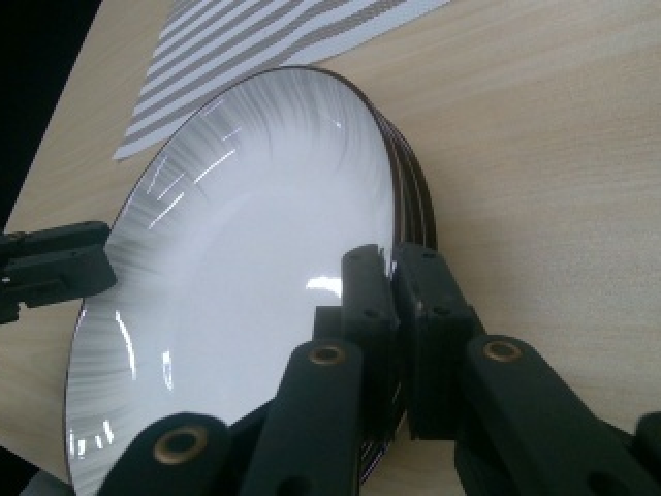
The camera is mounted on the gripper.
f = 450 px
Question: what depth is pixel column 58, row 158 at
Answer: 52.7cm

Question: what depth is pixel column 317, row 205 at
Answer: 19.6cm

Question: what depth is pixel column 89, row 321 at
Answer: 22.1cm

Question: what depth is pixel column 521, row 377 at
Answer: 6.2cm

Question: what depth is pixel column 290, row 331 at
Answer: 18.4cm

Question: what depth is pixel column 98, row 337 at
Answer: 21.9cm

